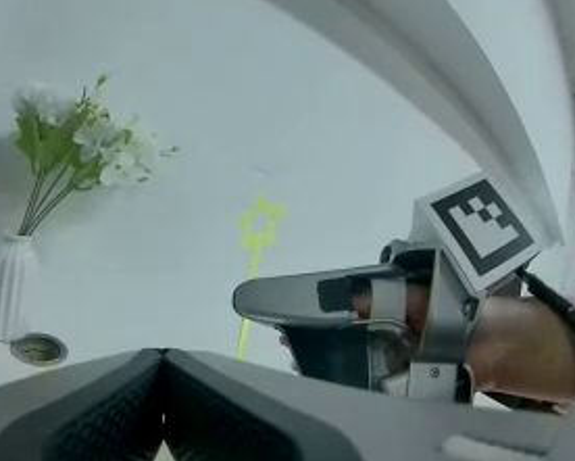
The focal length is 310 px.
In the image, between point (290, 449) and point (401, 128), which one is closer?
point (290, 449)

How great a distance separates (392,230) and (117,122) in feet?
2.319

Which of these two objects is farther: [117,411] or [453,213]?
[453,213]

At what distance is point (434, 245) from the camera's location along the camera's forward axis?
0.205 m

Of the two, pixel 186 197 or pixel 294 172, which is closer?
pixel 186 197

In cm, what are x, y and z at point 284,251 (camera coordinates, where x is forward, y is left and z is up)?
(60.6, 0.5, -3.9)

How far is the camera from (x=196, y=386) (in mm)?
87

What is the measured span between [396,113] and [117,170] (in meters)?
0.705

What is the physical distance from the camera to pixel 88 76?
1.028 feet

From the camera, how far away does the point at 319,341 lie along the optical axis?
0.222 m

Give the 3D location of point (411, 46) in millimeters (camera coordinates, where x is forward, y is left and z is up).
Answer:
(783, -353, 456)

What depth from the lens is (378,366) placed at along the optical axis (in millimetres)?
225

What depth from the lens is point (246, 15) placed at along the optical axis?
1.483 feet

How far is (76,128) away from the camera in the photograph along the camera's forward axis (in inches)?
9.13

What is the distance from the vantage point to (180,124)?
41.5cm

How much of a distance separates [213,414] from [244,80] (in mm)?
489

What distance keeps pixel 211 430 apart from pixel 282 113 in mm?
523

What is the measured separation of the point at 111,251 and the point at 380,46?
2.356 ft

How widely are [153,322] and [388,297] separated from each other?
1.225ft

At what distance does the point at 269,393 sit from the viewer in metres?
0.085

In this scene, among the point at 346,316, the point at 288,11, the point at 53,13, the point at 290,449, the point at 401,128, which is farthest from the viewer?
the point at 401,128

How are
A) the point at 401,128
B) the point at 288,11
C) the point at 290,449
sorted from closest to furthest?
1. the point at 290,449
2. the point at 288,11
3. the point at 401,128

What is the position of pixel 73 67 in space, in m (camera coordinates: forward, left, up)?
(0.298, 0.254, 0.208)
